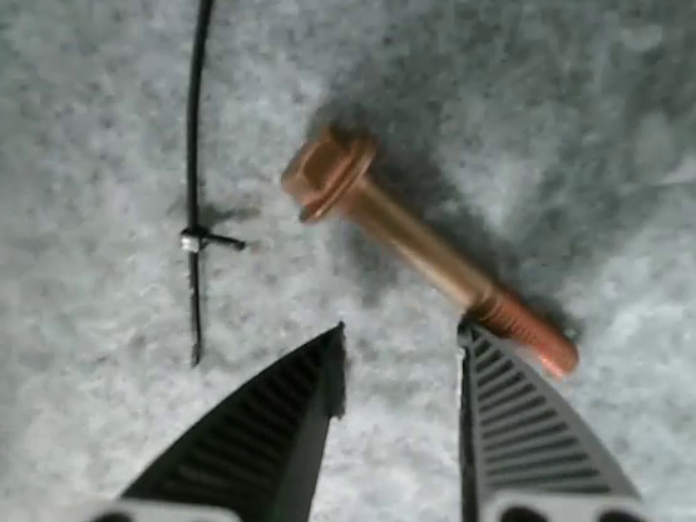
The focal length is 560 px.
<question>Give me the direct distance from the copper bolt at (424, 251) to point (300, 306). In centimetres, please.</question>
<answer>3.3 centimeters</answer>
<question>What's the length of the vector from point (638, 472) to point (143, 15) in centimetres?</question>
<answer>14.6 centimeters</answer>
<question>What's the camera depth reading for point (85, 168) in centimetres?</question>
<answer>12.2 centimeters</answer>
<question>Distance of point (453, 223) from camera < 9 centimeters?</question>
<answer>No</answer>
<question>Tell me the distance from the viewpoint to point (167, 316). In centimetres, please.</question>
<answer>13.6 centimeters</answer>
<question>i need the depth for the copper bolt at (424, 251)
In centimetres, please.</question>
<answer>11.3 centimeters</answer>
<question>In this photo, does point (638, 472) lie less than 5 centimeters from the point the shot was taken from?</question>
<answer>No</answer>
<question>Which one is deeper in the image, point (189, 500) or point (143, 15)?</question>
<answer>Point (143, 15)</answer>
